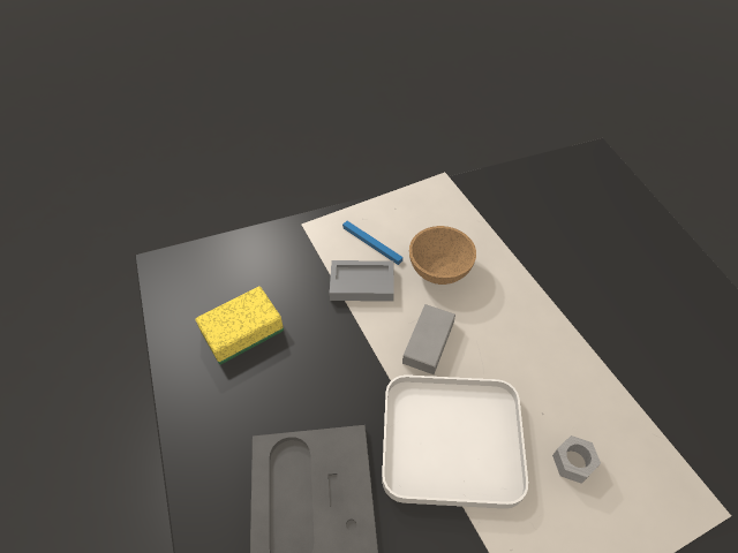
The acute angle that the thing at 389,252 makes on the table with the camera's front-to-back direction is 48 degrees.
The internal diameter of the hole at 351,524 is 1.1 cm.
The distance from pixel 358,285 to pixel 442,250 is 12.8 cm.
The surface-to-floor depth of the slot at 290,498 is 0.9 cm.
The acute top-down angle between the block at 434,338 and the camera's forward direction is 23 degrees.
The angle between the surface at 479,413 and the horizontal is 0 degrees.
